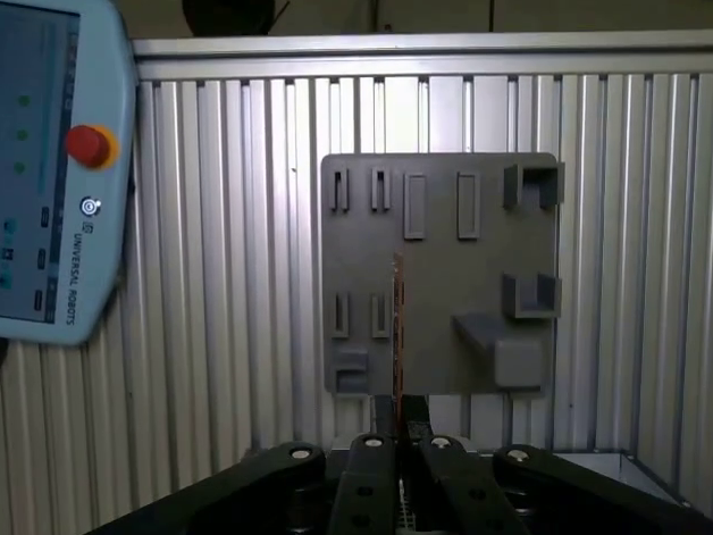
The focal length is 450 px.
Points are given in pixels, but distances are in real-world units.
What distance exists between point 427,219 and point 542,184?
4.05 inches

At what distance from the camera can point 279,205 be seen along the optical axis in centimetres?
40.7

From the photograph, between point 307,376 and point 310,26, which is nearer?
point 307,376

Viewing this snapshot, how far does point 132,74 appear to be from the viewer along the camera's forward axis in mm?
375

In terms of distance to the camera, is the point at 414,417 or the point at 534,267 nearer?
the point at 414,417

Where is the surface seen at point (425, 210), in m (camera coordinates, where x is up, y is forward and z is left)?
(0.050, 0.395, -0.060)

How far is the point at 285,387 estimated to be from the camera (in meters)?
0.417

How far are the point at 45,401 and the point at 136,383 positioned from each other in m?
0.095

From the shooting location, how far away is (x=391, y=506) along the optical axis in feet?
0.282

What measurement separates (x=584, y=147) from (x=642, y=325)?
17.1cm

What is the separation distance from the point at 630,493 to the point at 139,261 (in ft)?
1.356

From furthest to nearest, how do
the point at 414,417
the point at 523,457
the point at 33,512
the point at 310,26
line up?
the point at 310,26, the point at 33,512, the point at 414,417, the point at 523,457

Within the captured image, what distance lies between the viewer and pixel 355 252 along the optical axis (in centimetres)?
40.0

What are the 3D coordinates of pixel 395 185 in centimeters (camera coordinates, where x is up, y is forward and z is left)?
(7.1, 39.3, -3.4)

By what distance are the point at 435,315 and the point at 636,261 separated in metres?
0.190

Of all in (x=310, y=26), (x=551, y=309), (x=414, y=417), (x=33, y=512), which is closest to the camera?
(x=414, y=417)

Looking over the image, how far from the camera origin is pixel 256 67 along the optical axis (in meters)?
0.399

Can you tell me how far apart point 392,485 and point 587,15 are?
1.379 metres

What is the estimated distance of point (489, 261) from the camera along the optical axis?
0.398 m

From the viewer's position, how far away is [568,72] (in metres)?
0.393

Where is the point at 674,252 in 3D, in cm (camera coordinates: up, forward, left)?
(1.3, 40.1, -28.9)

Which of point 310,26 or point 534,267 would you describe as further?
point 310,26

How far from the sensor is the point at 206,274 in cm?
41.3
